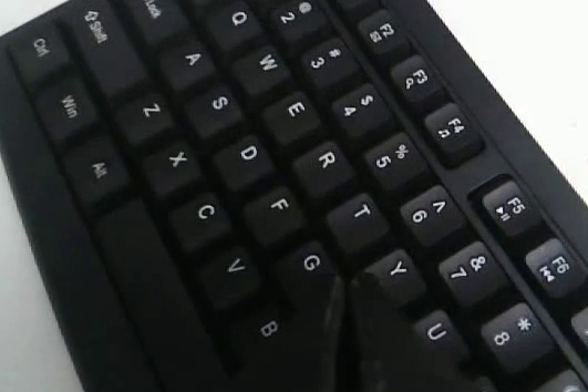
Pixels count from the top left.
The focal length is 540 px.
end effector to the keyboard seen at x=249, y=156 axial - 0.05 meters
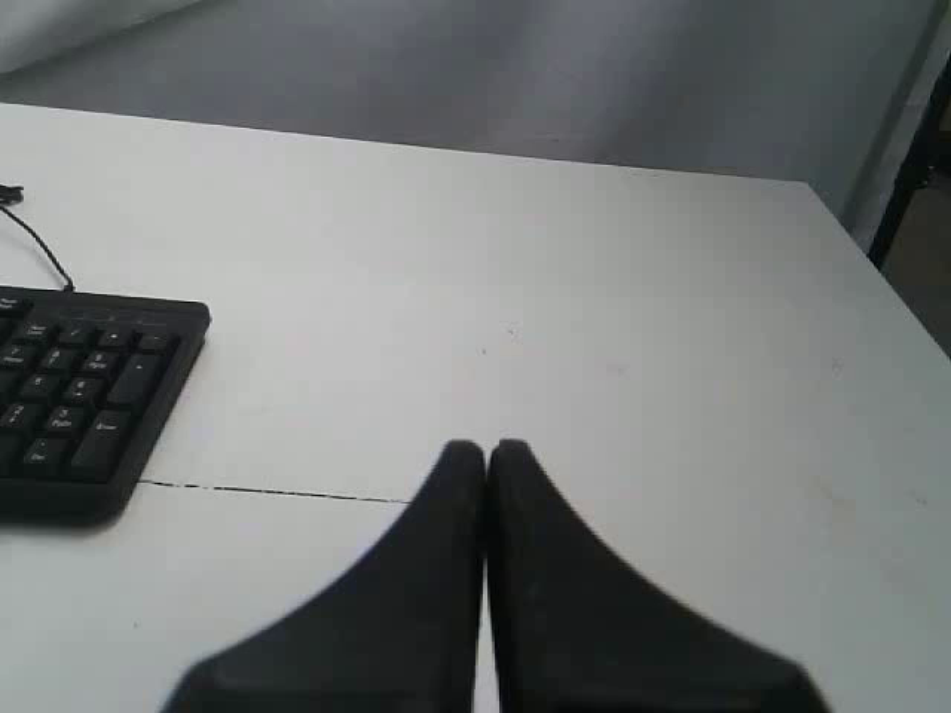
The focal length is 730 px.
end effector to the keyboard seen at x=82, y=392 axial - 0.21 meters
